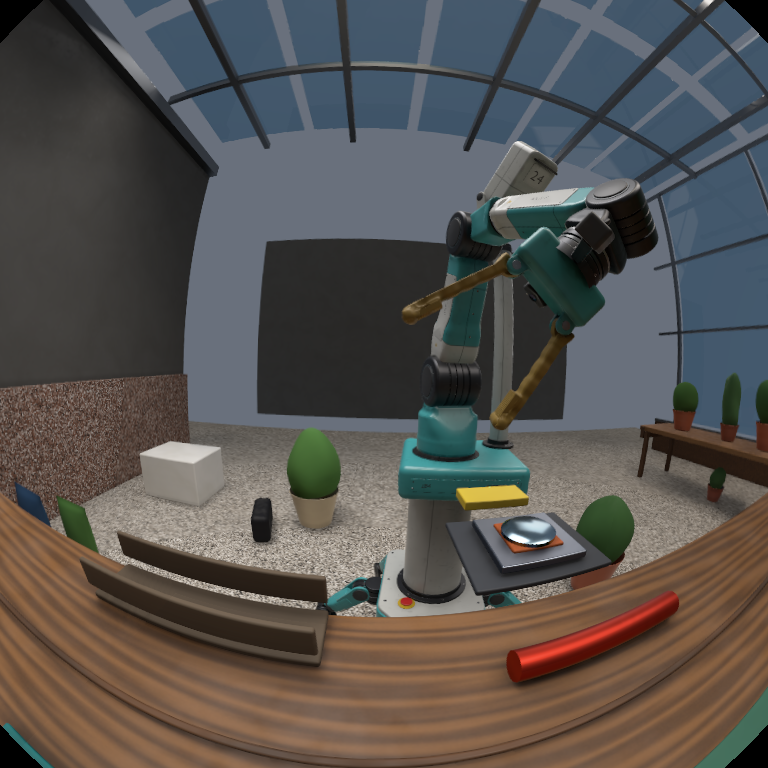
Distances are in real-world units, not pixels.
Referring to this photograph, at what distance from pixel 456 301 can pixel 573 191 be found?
0.349 metres

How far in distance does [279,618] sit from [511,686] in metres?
0.153

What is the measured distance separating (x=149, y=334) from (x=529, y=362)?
6.468 m

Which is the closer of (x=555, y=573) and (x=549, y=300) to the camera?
(x=555, y=573)

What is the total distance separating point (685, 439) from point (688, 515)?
0.730 m

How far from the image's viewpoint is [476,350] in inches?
26.37

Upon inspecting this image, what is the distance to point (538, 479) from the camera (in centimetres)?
266.2

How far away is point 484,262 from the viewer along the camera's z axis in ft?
1.972

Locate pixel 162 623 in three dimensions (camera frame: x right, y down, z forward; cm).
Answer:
(-14.6, 15.7, 12.2)

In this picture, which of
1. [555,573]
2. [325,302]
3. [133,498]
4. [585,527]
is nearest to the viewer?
[555,573]

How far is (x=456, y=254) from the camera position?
58.5 cm

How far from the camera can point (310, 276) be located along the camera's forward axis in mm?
5777

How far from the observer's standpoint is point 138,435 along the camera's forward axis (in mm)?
2189

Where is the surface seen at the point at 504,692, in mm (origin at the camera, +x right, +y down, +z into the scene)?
(67, 171, 101)

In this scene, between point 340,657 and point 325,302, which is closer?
point 340,657

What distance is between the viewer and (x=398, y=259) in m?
5.808

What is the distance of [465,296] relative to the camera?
612 mm

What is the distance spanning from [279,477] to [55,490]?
6.442 feet

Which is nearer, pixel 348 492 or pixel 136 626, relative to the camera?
pixel 136 626

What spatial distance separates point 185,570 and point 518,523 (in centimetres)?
29.2

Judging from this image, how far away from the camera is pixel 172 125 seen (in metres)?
1.788

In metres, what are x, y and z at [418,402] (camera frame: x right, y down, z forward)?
(0.672, 0.361, 5.996)

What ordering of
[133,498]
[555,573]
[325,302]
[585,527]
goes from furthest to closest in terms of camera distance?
[325,302] → [133,498] → [585,527] → [555,573]
